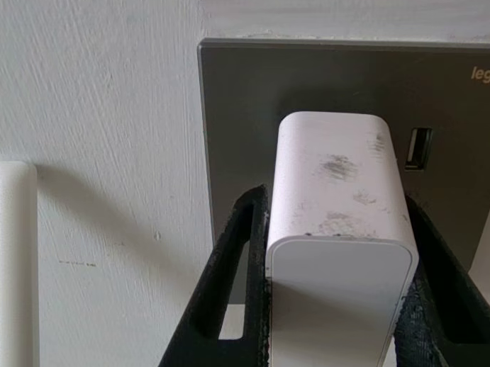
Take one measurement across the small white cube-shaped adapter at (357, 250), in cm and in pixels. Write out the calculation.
True size ≈ 3.0 cm
Edges: (267, 246), (416, 253)
Size in pixels = sqrt((416 - 267)^2 + (253 - 246)^2) = 149 px
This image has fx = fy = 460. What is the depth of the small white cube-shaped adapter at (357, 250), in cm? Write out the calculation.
Depth = focal length * true size / size in pixels = 460 * 3.0 / 149 = 9.3 cm
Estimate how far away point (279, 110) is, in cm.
12.4
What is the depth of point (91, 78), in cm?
12.7
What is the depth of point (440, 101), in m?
0.12
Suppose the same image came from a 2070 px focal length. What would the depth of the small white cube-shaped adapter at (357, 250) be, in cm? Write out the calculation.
Depth = focal length * true size / size in pixels = 2070 * 3.0 / 149 = 41.7 cm
